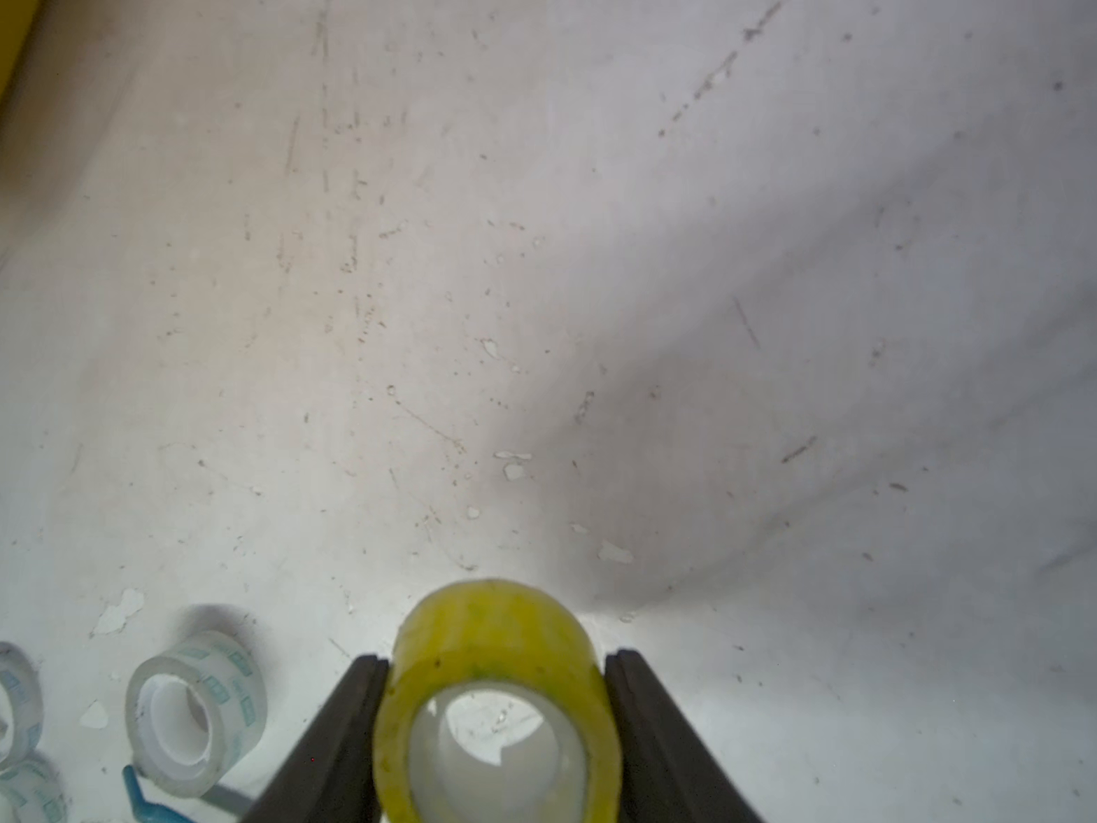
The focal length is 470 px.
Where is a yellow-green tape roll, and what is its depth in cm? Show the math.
Position in the image: (485, 637)
Opposite edges: (379, 709), (610, 709)
Size in the image = 610 - 379 = 231 px
Real size ≈ 3.3 cm
Depth = focal length · real size / size in the image = 470 · 3.3 / 231 = 6.7 cm
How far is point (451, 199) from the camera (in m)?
0.147
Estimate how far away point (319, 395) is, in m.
0.164
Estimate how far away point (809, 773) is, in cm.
12.2
